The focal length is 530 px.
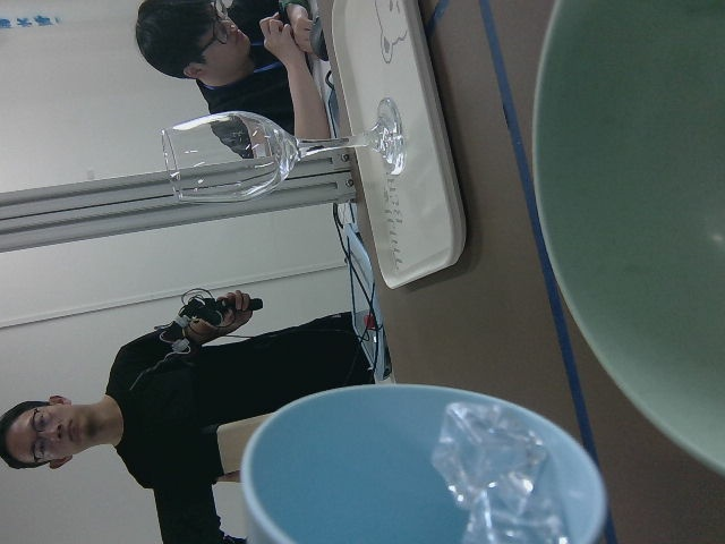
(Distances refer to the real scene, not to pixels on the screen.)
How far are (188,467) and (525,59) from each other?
3.734ft

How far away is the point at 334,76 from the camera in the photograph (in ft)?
2.192

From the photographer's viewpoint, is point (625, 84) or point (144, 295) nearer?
point (625, 84)

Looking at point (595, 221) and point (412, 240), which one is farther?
point (412, 240)

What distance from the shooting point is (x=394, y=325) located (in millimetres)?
611

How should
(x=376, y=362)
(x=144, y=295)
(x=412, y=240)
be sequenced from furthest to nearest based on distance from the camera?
(x=144, y=295) > (x=376, y=362) > (x=412, y=240)

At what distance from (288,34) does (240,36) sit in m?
0.169

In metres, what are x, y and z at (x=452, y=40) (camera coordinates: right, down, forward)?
(0.057, -0.149, 0.334)

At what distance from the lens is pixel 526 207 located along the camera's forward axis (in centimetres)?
28.4

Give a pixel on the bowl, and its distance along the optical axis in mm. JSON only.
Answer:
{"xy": [646, 204], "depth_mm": 161}

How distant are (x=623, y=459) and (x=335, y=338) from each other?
1349 millimetres

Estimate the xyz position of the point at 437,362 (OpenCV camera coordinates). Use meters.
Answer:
(0.068, 0.079, 0.480)

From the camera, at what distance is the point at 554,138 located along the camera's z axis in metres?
0.161

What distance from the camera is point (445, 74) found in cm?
35.2

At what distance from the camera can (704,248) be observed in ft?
0.510

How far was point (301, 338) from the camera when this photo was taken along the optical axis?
1.619 metres

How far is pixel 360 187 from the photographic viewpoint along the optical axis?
62.4 cm

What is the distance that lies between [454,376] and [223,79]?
1.206m
